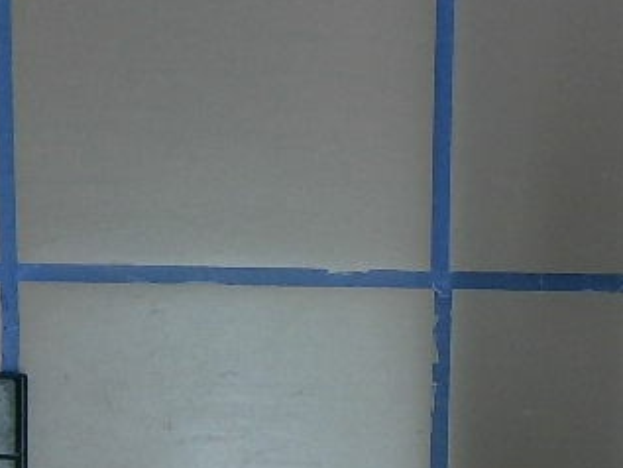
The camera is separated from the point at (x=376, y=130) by 0.506 meters.
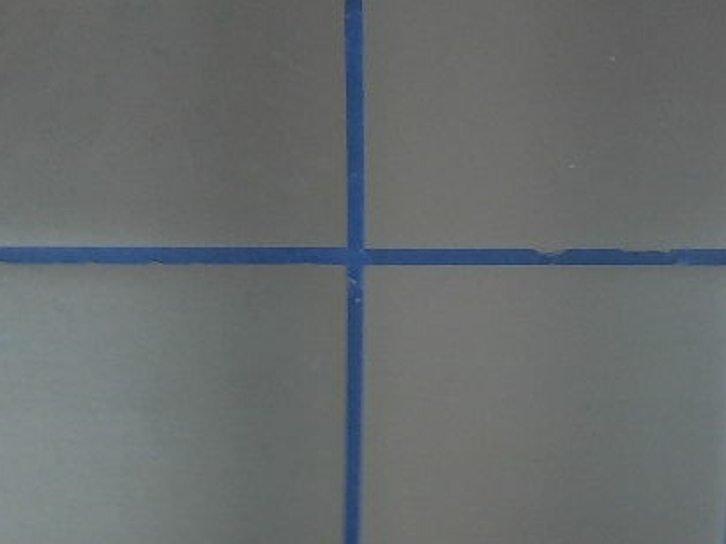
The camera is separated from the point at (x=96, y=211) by 0.483 meters.
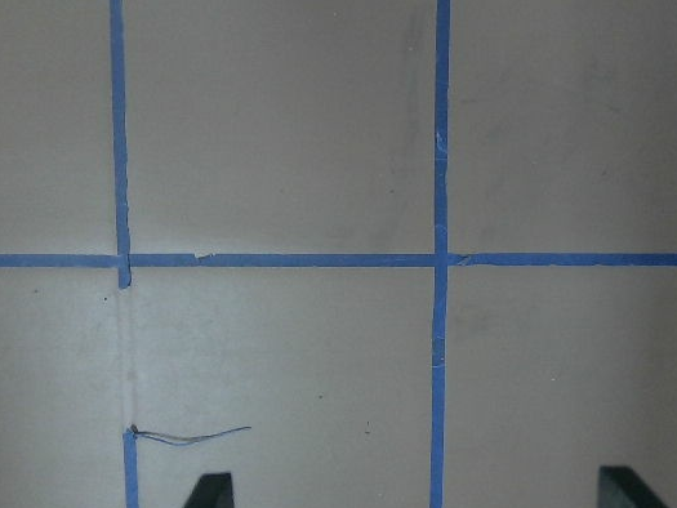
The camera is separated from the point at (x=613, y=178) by 0.451 meters.
